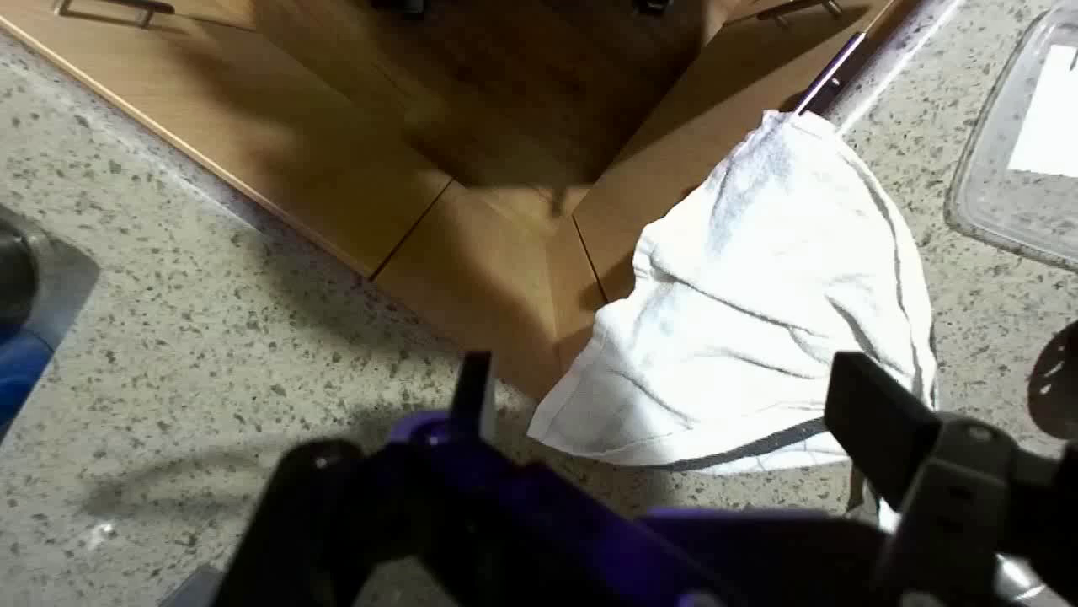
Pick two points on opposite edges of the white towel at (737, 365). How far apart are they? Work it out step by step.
True size ≈ 26.2 cm
Edge pixels: (632, 466), (899, 210)
Size in pixels = √((899 - 632)² + (466 - 210)²) = 370 px
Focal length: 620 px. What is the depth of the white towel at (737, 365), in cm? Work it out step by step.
Distance from the camera = focal length · true size / size in pixels = 620 · 26.2 / 370 = 43.9 cm
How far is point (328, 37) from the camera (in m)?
1.22
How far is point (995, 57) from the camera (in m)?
0.40
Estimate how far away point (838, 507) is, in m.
0.51
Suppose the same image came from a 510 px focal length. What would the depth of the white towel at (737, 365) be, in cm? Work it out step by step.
Distance from the camera = focal length · true size / size in pixels = 510 · 26.2 / 370 = 36.1 cm
